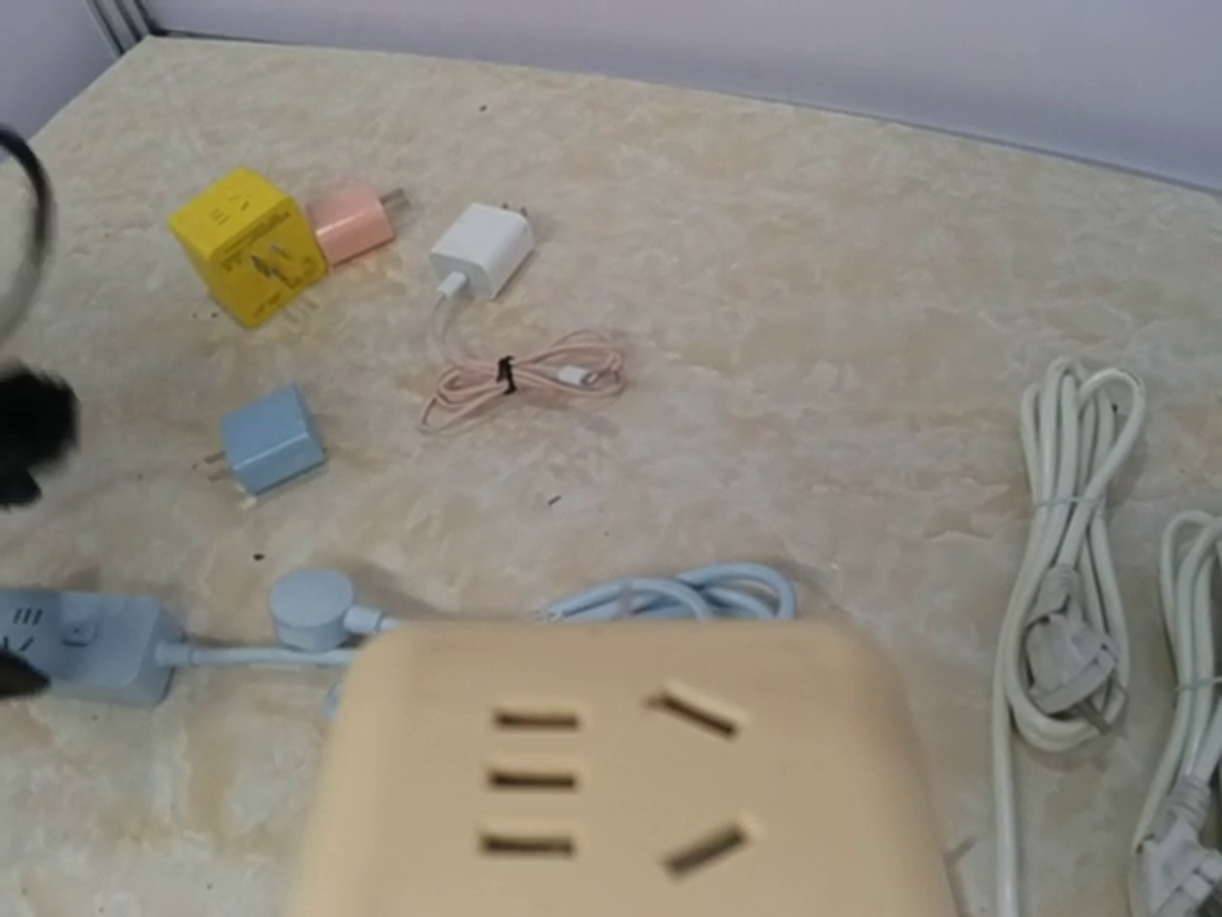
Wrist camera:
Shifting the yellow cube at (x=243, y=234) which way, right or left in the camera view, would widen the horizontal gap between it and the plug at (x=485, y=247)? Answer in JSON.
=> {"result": "left"}
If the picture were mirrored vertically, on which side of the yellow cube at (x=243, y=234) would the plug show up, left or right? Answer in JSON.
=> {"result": "right"}
